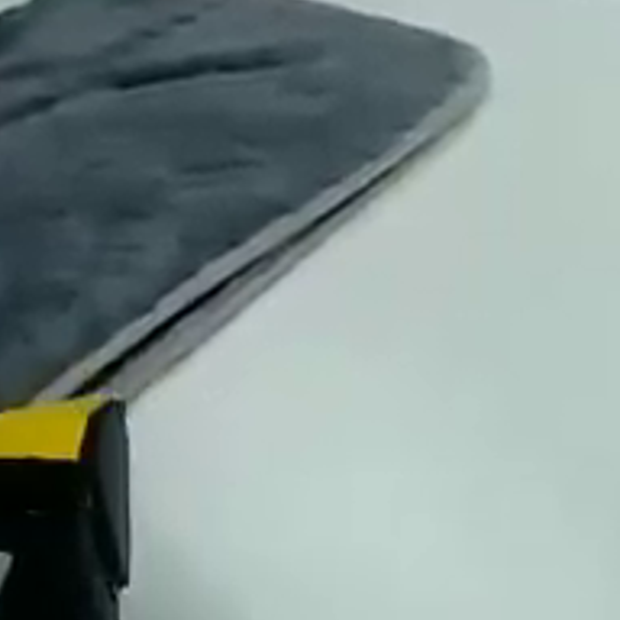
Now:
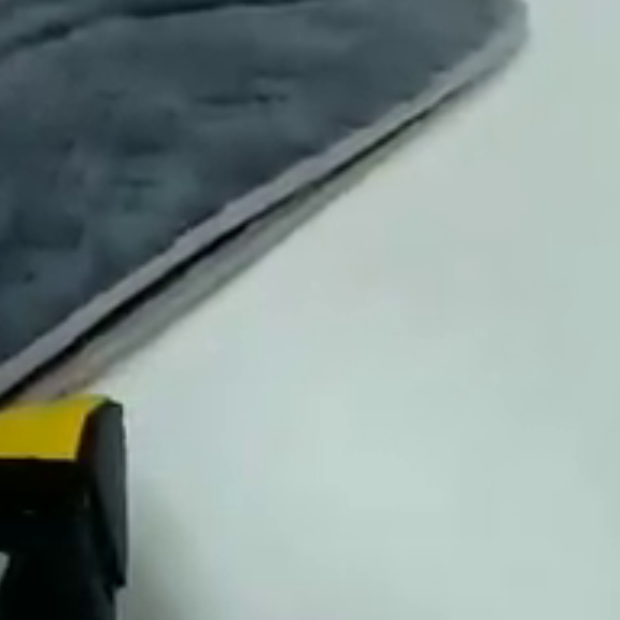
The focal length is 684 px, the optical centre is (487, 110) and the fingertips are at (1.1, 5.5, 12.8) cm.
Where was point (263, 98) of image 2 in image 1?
[240, 163]
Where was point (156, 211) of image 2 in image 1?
[141, 273]
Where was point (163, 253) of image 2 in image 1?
[149, 312]
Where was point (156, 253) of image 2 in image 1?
[143, 313]
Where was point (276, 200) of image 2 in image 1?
[253, 258]
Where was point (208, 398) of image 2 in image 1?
[202, 440]
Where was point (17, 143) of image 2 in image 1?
[9, 213]
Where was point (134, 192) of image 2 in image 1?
[120, 256]
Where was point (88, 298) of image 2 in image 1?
[81, 357]
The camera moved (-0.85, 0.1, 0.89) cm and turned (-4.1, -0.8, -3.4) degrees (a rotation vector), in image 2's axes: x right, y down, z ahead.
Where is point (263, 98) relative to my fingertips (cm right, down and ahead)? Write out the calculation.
Match in image 1: (240, 163)
Lens distortion: too large to triangulate
Depth ≈ 22.3 cm
Right of the camera ≈ -7.6 cm
Down from the camera ≈ -0.4 cm
Offset = (right, down, depth) - fingertips = (-7.6, -0.4, 22.3) - (1.1, 5.5, 12.8) = (-8.7, -5.9, 9.5) cm
Between the fingers? no
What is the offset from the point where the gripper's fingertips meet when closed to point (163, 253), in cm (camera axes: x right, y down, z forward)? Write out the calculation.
Match in image 1: (149, 312)
Lens distortion: too large to triangulate
Depth ≈ 16.0 cm
Right of the camera ≈ -8.4 cm
Down from the camera ≈ 3.7 cm
Offset = (right, down, depth) - fingertips = (-8.4, 3.7, 16.0) - (1.1, 5.5, 12.8) = (-9.5, -1.8, 3.2) cm
Between the fingers? no
